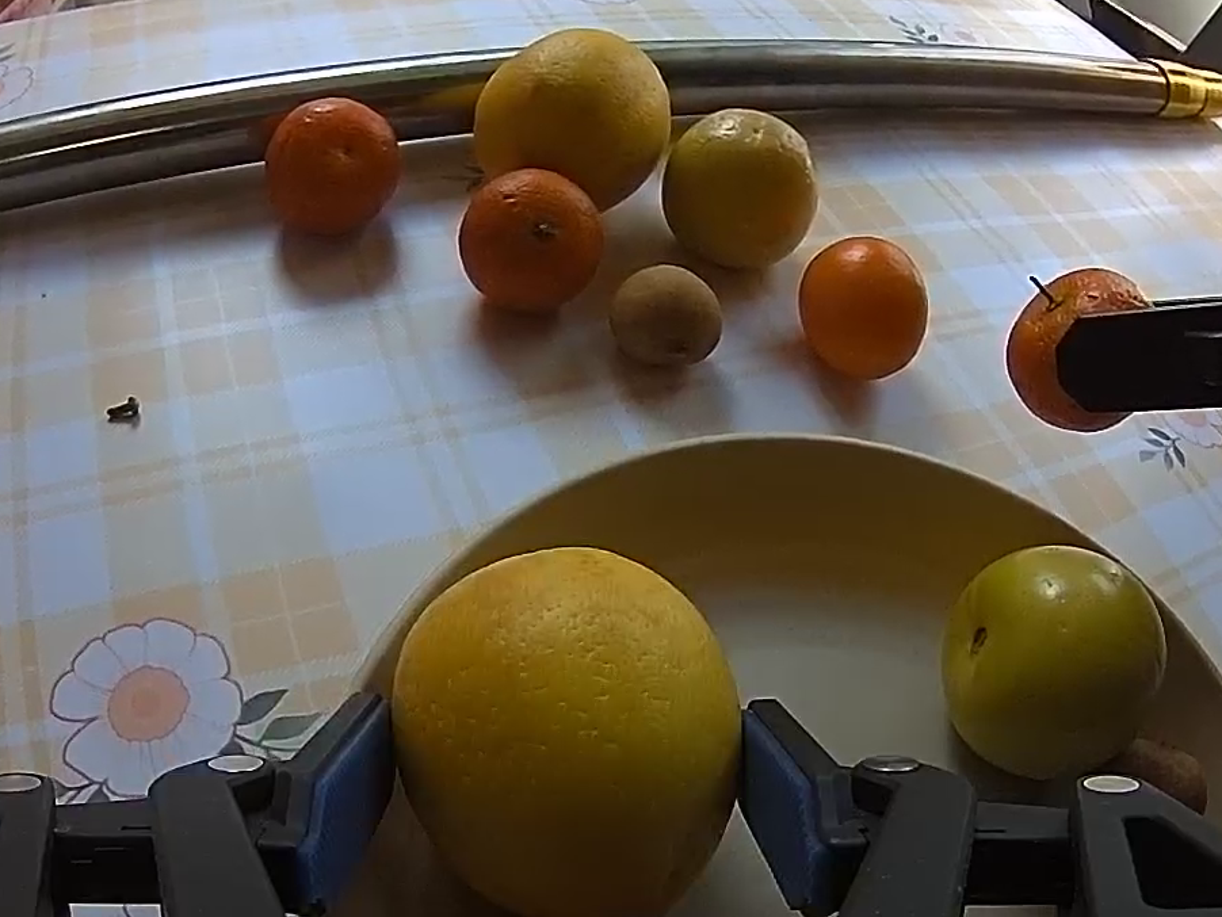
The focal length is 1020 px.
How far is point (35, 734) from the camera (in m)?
0.179
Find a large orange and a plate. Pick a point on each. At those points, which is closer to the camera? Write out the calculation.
Large orange: pixel (566, 736), depth ≈ 12.6 cm
Plate: pixel (1217, 688), depth ≈ 18.7 cm
Compare the depths: 12.6 < 18.7
Closer to the camera: large orange
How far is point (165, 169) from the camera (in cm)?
28.1
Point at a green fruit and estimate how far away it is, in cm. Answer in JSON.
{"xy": [1054, 661], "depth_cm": 17.1}
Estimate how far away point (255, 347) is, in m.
0.252
